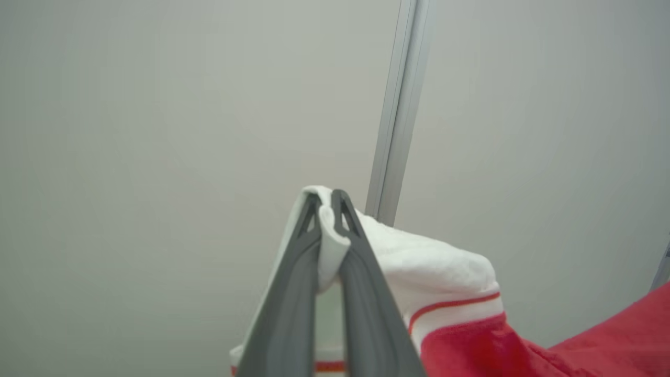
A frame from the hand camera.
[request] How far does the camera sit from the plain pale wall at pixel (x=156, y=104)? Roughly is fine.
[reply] approx. 15 inches
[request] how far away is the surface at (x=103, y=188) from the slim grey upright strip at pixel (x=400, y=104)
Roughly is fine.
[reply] approx. 20 inches
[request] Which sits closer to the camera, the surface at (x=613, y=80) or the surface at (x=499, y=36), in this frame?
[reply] the surface at (x=499, y=36)
